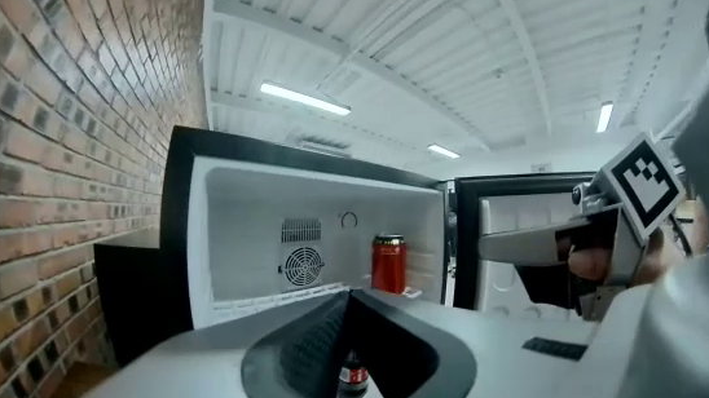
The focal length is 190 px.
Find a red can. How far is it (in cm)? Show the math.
Position in the image: (390, 264)
Opposite edges: (371, 264), (405, 264)
Apparent size = 405 − 371 = 34 px
Real size ≈ 6.1 cm
Depth = focal length × real size / apparent size = 190 × 6.1 / 34 = 34.1 cm
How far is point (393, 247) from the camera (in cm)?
32.9
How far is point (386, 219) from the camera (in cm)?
43.8
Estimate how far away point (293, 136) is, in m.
3.621
